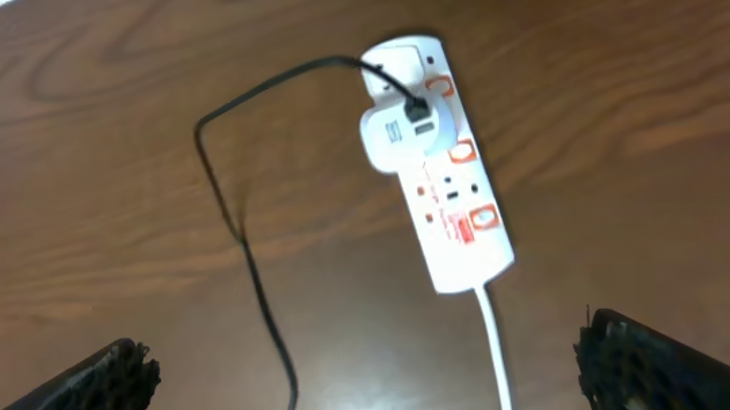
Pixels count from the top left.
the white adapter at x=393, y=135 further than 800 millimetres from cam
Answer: No
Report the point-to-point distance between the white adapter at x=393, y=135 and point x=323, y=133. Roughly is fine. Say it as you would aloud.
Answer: Eighty-nine millimetres
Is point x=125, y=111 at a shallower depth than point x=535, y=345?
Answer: No
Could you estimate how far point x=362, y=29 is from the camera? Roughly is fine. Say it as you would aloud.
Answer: Three hundred eighty-four millimetres
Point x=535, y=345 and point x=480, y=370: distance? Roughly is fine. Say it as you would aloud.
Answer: Forty-seven millimetres
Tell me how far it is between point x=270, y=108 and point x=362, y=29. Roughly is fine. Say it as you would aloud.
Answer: One hundred eight millimetres
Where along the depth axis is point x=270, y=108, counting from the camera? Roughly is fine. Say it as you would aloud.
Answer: Three hundred ninety-seven millimetres
